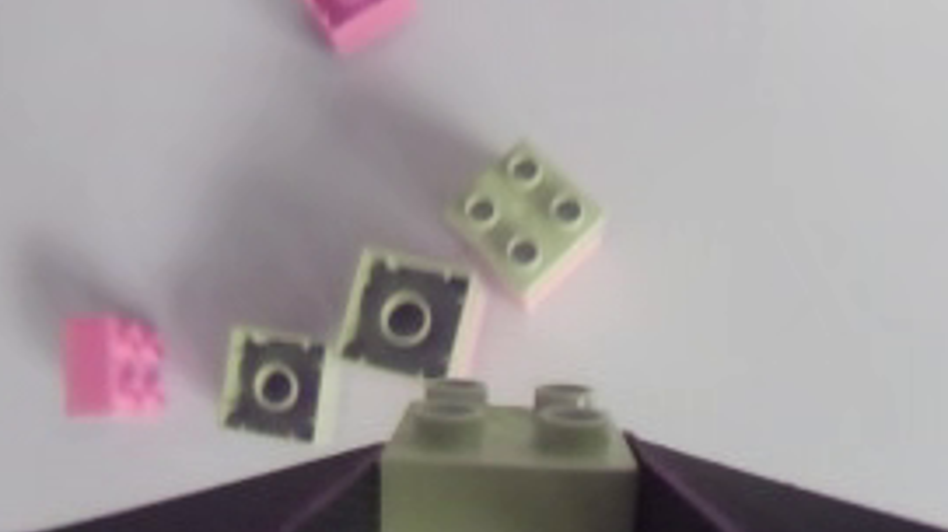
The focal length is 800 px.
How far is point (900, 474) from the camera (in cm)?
22.9
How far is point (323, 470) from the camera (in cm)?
8.0
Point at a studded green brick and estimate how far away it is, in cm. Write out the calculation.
Location: (529, 222)
Edges: (480, 176), (572, 268)
Size in pixels = √((572 − 480)² + (268 − 176)²) = 130 px
Actual size ≈ 3.5 cm
Distance = focal length × actual size ÷ size in pixels = 800 × 3.5 ÷ 130 = 21.5 cm
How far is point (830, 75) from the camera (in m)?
0.258
